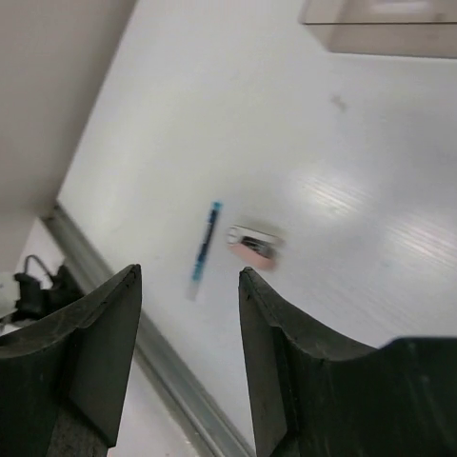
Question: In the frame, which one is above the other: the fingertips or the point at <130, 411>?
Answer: the fingertips

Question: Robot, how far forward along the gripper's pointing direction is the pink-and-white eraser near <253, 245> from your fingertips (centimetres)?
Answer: about 19 cm

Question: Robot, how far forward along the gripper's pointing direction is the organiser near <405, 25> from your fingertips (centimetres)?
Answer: about 32 cm

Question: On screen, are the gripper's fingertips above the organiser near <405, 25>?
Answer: no

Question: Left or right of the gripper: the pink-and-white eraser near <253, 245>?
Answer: right

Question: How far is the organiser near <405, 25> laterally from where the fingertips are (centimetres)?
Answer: right: 21 cm

